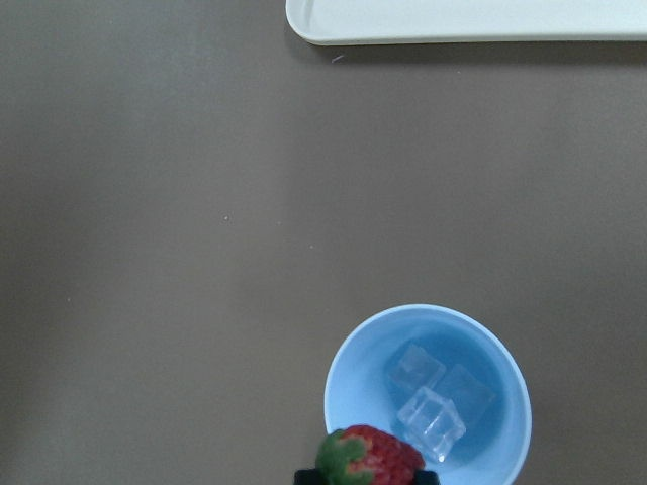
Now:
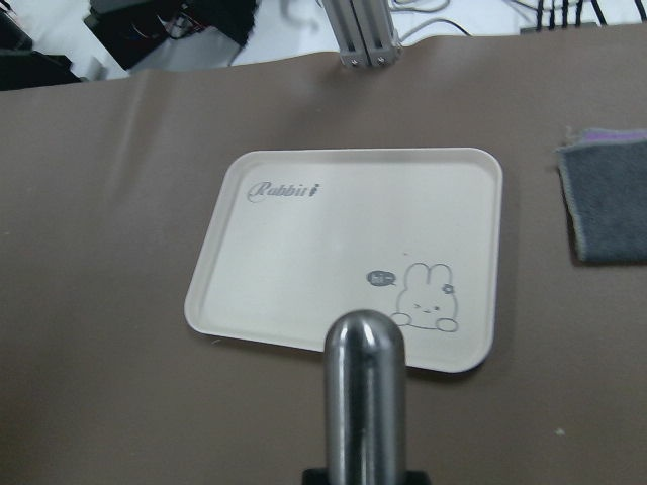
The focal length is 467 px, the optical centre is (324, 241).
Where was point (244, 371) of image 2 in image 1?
[390, 92]
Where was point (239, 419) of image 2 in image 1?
[390, 157]
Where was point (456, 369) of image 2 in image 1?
out of view
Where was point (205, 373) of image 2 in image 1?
[327, 103]
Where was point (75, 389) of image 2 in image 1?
[133, 147]
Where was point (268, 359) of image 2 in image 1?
[429, 70]
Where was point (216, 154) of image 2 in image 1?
out of view
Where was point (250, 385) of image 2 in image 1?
[402, 110]
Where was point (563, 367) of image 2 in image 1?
out of view
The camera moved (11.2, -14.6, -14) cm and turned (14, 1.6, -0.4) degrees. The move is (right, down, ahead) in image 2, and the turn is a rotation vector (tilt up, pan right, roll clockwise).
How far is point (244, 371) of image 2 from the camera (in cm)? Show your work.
In image 1: (390, 92)
Lens distortion: small
With the camera's turn undone = (390, 92) rotated by (-14, -1.6, 0.4) degrees = (375, 212)
Parallax in y = 212 − 371 = -159 px
Pixels from centre = 212 − 241 = -29 px
Depth = (focal length × move down − pixels from centre × move ahead) / parallax = (467 × (-14.6) − (-29) × (-14)) / (-159) = (-6818.2 − 406) / (-159) = -7224.2 / (-159) = 45.4 cm
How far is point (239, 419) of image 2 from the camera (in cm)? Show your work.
In image 1: (390, 157)
Lens distortion: small
With the camera's turn undone = (390, 157) rotated by (-14, -1.6, 0.4) degrees = (376, 273)
Parallax in y = 273 − 419 = -146 px
Pixels from centre = 273 − 241 = 32 px
Depth = (focal length × move down − pixels from centre × move ahead) / parallax = (467 × (-14.6) − 32 × (-14)) / (-146) = (-6818.2 − (-448)) / (-146) = -6370.2 / (-146) = 43.6 cm
